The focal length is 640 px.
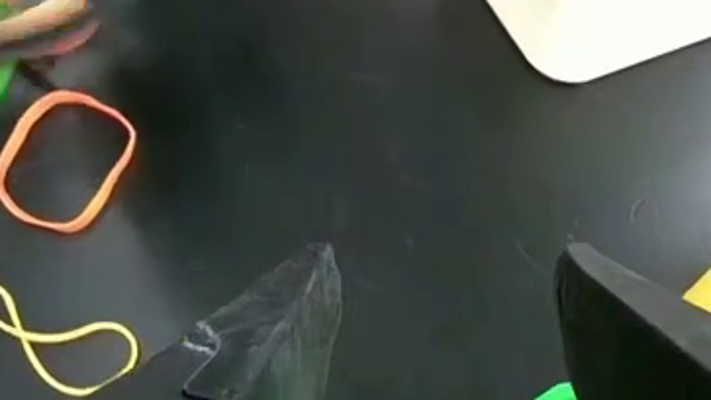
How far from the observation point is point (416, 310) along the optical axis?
257 millimetres

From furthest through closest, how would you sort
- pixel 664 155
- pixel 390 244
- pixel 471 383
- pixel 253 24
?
pixel 253 24
pixel 664 155
pixel 390 244
pixel 471 383

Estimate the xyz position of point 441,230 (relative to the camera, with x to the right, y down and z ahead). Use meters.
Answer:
(0.037, 0.013, 0.273)

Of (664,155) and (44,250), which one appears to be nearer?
(44,250)

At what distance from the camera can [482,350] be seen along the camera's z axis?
25.1 centimetres

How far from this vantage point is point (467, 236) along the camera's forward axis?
0.891 ft

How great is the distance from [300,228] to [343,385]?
0.066 m

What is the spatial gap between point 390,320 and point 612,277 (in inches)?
6.73

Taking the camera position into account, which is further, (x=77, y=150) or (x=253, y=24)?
(x=253, y=24)

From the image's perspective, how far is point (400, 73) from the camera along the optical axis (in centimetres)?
30.8

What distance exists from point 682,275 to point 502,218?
0.267 ft

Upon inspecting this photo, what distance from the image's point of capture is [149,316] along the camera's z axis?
252mm

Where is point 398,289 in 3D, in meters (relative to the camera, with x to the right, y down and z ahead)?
(0.018, 0.036, 0.261)

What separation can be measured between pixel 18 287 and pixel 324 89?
5.95 inches

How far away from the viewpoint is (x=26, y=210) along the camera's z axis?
0.269m

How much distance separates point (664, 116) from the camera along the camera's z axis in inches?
11.96

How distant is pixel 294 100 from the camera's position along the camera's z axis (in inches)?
11.75

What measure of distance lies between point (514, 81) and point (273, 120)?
0.119m

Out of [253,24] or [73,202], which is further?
[253,24]

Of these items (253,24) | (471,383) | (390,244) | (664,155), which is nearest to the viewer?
(471,383)

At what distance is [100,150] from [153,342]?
90 millimetres

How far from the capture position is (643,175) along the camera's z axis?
0.289m

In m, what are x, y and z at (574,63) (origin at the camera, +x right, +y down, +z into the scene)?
(0.105, -0.065, 0.294)
